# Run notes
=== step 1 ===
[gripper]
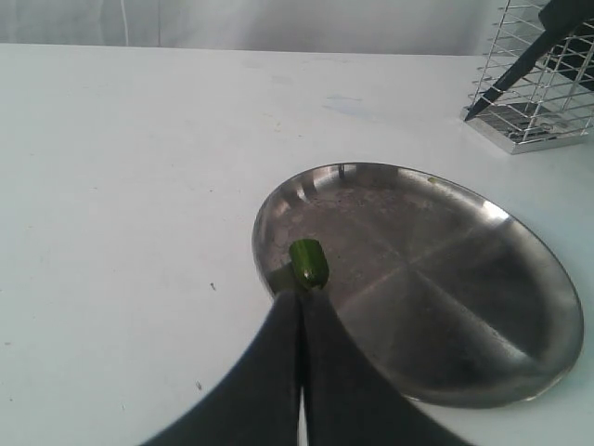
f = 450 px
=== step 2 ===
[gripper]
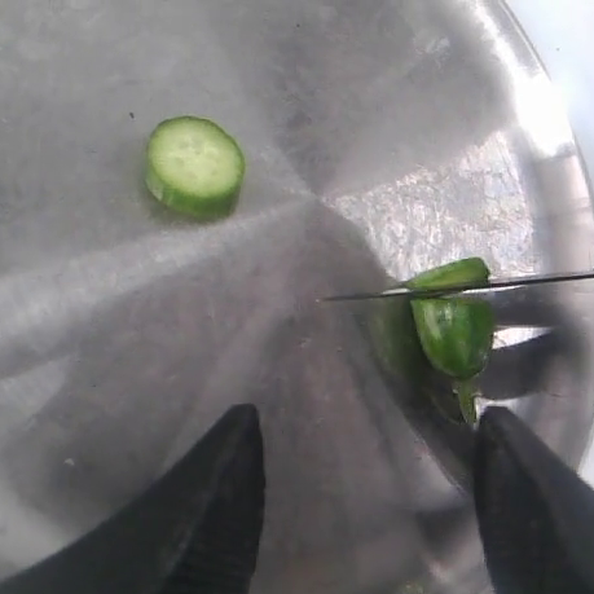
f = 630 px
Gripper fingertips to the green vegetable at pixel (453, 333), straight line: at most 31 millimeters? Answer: no
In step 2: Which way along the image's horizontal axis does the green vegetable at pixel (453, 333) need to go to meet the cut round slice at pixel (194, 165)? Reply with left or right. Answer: left
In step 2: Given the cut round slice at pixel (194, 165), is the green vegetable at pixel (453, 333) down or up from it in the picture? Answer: down
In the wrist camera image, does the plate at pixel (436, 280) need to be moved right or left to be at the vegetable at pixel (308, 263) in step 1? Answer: left
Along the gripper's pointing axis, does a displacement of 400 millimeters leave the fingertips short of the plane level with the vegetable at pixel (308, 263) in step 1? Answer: no
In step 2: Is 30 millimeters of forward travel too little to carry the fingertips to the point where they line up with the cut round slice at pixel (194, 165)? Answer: yes
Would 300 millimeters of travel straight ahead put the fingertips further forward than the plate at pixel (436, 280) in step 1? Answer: yes
